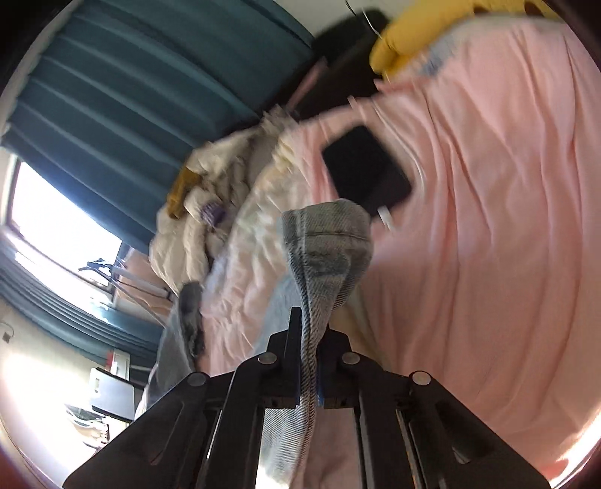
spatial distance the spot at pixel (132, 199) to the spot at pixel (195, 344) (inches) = 44.9
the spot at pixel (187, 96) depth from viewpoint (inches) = 36.8
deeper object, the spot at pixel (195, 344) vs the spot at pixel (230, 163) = spot at pixel (230, 163)
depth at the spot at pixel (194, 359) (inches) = 15.3
